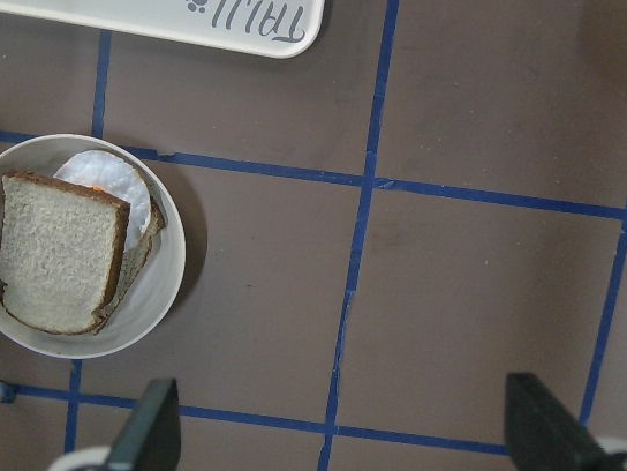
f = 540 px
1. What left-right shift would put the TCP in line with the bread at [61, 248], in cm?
left: 21.6
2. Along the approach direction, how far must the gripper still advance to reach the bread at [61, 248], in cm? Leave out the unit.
29.7
